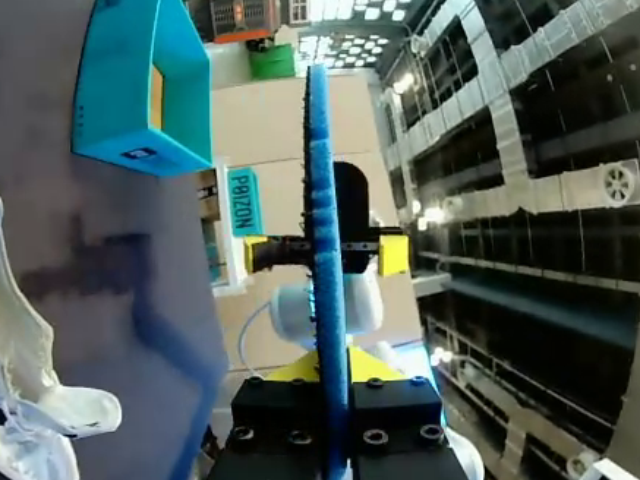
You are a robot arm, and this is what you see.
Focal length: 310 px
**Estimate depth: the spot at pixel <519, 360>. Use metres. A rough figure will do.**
Its depth is about 4.83 metres.

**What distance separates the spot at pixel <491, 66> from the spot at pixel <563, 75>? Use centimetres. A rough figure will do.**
Estimated: 156 centimetres.

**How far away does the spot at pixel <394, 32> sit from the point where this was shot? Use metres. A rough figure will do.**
Maybe 6.93 metres.

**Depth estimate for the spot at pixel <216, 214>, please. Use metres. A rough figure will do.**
The camera is 1.85 metres from the spot at pixel <216, 214>.

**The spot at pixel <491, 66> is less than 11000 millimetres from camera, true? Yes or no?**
Yes.

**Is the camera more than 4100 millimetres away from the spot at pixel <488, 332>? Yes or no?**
Yes.

